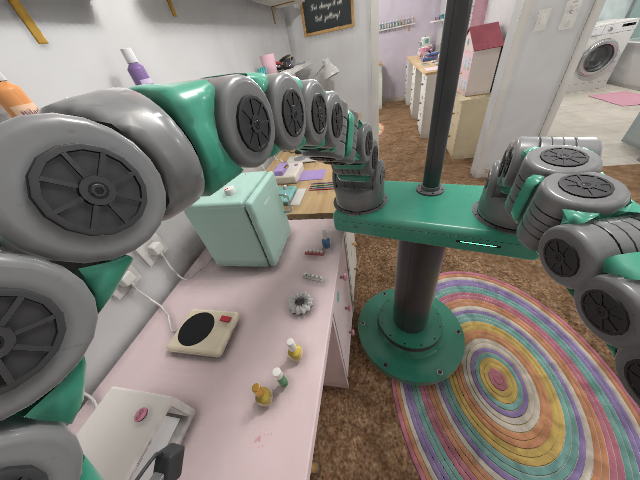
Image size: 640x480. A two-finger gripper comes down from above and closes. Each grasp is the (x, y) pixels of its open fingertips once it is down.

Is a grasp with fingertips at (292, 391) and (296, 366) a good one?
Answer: No

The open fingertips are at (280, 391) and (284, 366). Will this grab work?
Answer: Yes

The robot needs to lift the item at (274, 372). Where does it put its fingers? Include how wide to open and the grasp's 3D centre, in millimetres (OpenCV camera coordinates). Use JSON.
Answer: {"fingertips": [[273, 385], [288, 371]], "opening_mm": 38, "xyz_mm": [-81, 287, 485]}

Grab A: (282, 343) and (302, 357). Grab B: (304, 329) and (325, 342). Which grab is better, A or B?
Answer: A

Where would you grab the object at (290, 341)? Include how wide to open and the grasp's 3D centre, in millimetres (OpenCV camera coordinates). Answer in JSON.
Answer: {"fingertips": [[282, 352], [305, 347]], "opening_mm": 53, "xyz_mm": [-59, 245, 522]}

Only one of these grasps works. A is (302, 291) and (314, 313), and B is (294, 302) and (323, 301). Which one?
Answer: A

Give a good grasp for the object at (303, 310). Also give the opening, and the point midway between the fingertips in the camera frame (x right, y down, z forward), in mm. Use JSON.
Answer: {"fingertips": [[286, 303], [315, 309]], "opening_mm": 88, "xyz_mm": [-54, 184, 648]}

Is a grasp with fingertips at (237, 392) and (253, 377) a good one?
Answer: No

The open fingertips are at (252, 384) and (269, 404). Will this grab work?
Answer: Yes

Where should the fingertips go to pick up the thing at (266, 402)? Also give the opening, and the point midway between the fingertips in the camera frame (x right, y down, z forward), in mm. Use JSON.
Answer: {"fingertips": [[254, 402], [269, 386]], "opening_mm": 37, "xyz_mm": [-115, 306, 464]}

